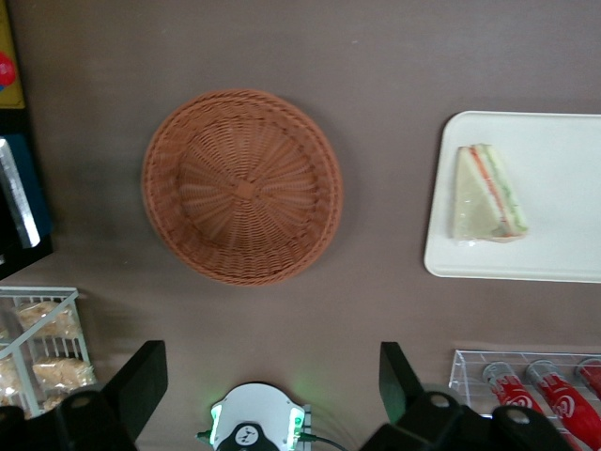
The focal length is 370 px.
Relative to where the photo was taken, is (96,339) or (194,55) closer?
(194,55)

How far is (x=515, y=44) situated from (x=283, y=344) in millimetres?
603

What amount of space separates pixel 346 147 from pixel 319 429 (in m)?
0.579

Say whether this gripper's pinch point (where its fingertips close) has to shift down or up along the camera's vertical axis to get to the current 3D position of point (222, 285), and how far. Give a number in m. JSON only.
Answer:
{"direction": "down", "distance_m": 0.045}

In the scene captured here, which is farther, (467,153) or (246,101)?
(467,153)

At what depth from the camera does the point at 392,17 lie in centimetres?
49.1

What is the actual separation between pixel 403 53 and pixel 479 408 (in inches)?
26.10

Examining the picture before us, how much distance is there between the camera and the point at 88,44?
1.711 feet

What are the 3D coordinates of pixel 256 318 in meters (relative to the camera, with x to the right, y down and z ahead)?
(-0.085, 0.163, 0.670)

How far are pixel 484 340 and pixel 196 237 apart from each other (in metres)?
0.542

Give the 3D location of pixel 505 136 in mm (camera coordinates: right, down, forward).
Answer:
(299, -138, 535)

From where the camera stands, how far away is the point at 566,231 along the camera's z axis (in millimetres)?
580

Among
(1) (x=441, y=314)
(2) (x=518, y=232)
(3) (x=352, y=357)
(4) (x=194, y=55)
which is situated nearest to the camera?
(2) (x=518, y=232)

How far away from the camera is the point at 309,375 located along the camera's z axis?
70.8 cm

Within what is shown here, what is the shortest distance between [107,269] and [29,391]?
211mm

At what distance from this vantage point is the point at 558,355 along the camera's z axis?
66.0cm

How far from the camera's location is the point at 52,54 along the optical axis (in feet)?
1.733

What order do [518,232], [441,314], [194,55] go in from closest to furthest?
[518,232] < [194,55] < [441,314]

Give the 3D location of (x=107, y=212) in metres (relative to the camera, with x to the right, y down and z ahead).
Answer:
(-0.329, -0.030, 0.610)

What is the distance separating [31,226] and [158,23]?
0.337 metres

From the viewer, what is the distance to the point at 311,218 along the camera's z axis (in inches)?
22.60

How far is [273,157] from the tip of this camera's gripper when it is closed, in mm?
417

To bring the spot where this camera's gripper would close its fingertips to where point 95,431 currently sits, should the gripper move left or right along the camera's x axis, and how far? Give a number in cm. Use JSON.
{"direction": "left", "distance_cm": 3.9}

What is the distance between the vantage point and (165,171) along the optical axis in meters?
0.549

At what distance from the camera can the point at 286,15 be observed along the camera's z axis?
497mm

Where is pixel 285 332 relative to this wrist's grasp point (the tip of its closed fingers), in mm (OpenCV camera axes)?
(-20, 136, 513)

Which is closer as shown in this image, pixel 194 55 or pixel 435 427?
pixel 435 427
